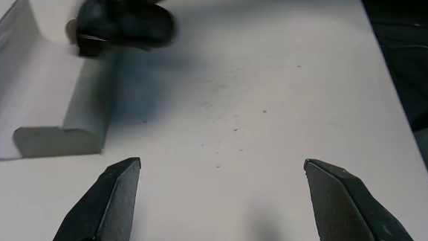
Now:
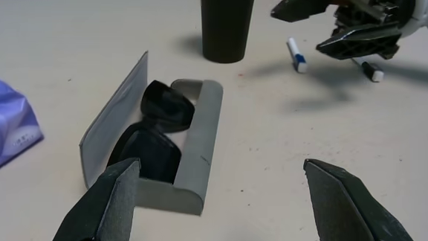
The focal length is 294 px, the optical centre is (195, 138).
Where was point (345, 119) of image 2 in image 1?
[251, 37]
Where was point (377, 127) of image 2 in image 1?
[280, 40]
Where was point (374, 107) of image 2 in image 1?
[279, 21]
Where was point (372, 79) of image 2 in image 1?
out of view
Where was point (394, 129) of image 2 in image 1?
[295, 39]
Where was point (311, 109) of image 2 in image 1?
[218, 32]
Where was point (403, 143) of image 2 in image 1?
[303, 51]
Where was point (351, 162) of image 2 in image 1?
[254, 77]
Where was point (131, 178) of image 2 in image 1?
on the gripper
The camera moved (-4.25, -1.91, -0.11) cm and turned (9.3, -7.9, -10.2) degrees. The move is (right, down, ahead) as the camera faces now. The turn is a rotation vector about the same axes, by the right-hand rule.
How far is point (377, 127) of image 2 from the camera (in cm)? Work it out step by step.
In image 1: (280, 40)
Lens distortion: small
With the camera's turn undone = (280, 40) rotated by (-9.3, 7.9, 10.2) degrees = (334, 107)
Disparity in x = 334 - 377 = -43 px
Pixels from centre = 334 - 195 = 139 px
Depth = (focal length * move right - pixels from centre * move ahead) / disparity = (294 * (-4.25) - 139 * (-0.11)) / (-43) = (-1249.5 - (-15.29)) / (-43) = -1234.21 / (-43) = 28.7 cm
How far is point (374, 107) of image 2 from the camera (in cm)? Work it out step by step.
In image 1: (279, 21)
Lens distortion: small
With the camera's turn undone = (279, 21) rotated by (-9.3, 7.9, 10.2) degrees = (335, 89)
Disparity in x = 335 - 374 = -39 px
Pixels from centre = 335 - 195 = 140 px
Depth = (focal length * move right - pixels from centre * move ahead) / disparity = (294 * (-4.25) - 140 * (-0.11)) / (-39) = (-1249.5 - (-15.4)) / (-39) = -1234.1 / (-39) = 31.6 cm
